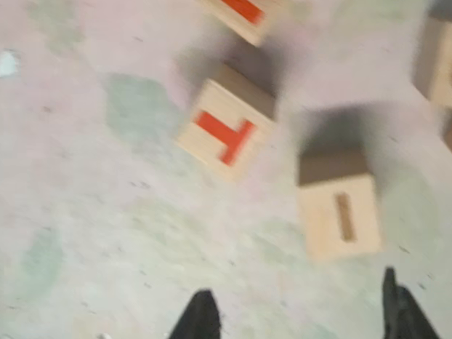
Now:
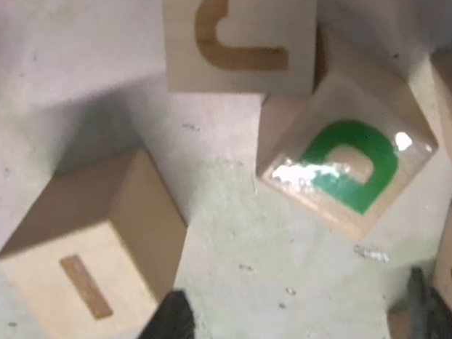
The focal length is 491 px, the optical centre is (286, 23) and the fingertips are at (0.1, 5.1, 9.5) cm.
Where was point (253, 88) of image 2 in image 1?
out of view
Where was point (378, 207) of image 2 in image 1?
out of view
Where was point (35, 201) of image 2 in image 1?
[299, 165]
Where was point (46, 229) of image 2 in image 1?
[328, 174]
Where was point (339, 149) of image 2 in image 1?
out of view
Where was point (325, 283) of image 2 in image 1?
out of view
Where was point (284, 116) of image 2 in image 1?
out of view
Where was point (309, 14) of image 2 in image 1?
out of view
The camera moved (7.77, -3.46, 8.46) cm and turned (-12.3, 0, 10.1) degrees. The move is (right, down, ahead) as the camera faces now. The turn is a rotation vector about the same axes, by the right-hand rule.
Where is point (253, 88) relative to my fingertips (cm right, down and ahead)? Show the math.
Same point in image 1: out of view, so can't triangulate
Depth by eye: about 10.0 cm
Right of the camera = (x - centre x) * depth / focal length = (253 - 286) * 10.0 / 491 = -0.7 cm
Down from the camera = (y - centre y) * depth / focal length = (88 - 23) * 10.0 / 491 = 1.3 cm
Offset = (right, down, depth) - fingertips = (-0.7, 1.3, 10.0) - (0.1, 5.1, 9.5) = (-0.8, -3.8, 0.5) cm
Between the fingers? no
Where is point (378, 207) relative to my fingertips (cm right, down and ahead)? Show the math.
Same point in image 1: out of view, so can't triangulate
Depth by eye: about 10.9 cm
Right of the camera: about 2.1 cm
Down from the camera: about 3.8 cm
Offset = (right, down, depth) - fingertips = (2.1, 3.8, 10.9) - (0.1, 5.1, 9.5) = (2.0, -1.3, 1.4) cm
Between the fingers? no
